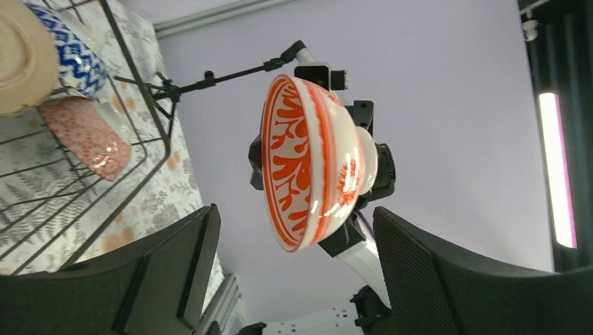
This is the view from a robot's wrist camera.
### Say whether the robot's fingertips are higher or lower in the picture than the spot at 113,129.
Lower.

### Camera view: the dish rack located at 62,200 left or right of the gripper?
Left.

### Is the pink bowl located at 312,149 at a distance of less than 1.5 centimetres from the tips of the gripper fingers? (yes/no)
No.

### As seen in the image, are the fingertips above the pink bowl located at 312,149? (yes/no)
No.

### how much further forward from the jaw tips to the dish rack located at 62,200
135 millimetres.

